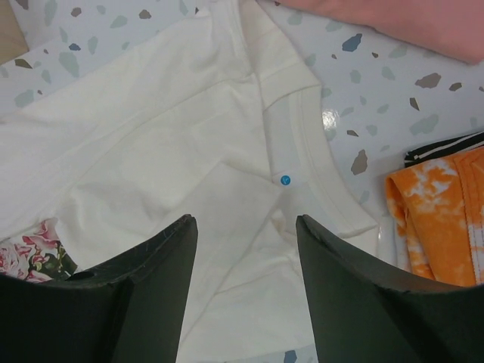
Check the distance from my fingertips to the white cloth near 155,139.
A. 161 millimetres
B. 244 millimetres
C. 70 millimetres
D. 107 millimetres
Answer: A
